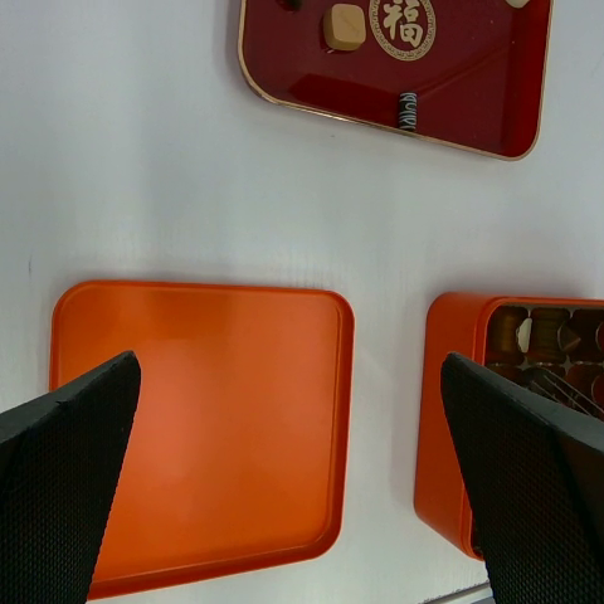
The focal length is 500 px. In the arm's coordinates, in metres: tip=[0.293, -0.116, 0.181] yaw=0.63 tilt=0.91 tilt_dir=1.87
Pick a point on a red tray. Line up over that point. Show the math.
Red tray: pixel (477, 82)
Where the gripper would land: (188, 326)
Error right in the picture ≈ 0.217 m
Error up in the picture ≈ 0.179 m
Picture right, in the arm's axes = (cos(yaw), sin(yaw)) = (cos(0.63), sin(0.63)) = (0.808, 0.589)
Picture up, in the arm's axes = (-sin(yaw), cos(yaw)) = (-0.589, 0.808)
Move = error right × picture right + error up × picture up = 0.217 × (0.808, 0.589) + 0.179 × (-0.589, 0.808) = (0.070, 0.272) m
Goal = tip + move = (0.293, -0.116) + (0.070, 0.272) = (0.363, 0.156) m
Distance to move = √(0.070² + 0.272²) = 0.281 m
Already lined up (within 0.02 m)? 0.281 ≥ 0.02, so no
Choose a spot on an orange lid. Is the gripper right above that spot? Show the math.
Orange lid: pixel (230, 487)
Where the gripper would land: (188, 326)
Error right in the picture ≈ 0.027 m
Error up in the picture ≈ -0.106 m
Picture right, in the arm's axes = (cos(yaw), sin(yaw)) = (cos(0.63), sin(0.63)) = (0.808, 0.589)
Picture up, in the arm's axes = (-sin(yaw), cos(yaw)) = (-0.589, 0.808)
Move = error right × picture right + error up × picture up = 0.027 × (0.808, 0.589) + (-0.106) × (-0.589, 0.808) = (0.084, -0.070) m
Goal = tip + move = (0.293, -0.116) + (0.084, -0.070) = (0.377, -0.186) m
Distance to move = √(0.084² + (-0.070)²) = 0.109 m
Lined up (within 0.02 m)? 0.109 ≥ 0.02, so no
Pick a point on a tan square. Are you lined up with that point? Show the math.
Tan square: pixel (345, 24)
Where the gripper would land: (188, 326)
Error right in the picture ≈ 0.097 m
Error up in the picture ≈ 0.193 m
Picture right, in the arm's axes = (cos(yaw), sin(yaw)) = (cos(0.63), sin(0.63)) = (0.808, 0.589)
Picture up, in the arm's axes = (-sin(yaw), cos(yaw)) = (-0.589, 0.808)
Move = error right × picture right + error up × picture up = 0.097 × (0.808, 0.589) + 0.193 × (-0.589, 0.808) = (-0.035, 0.213) m
Goal = tip + move = (0.293, -0.116) + (-0.035, 0.213) = (0.258, 0.097) m
Distance to move = √((-0.035)² + 0.213²) = 0.216 m
Lined up (within 0.02 m)? 0.216 ≥ 0.02, so no
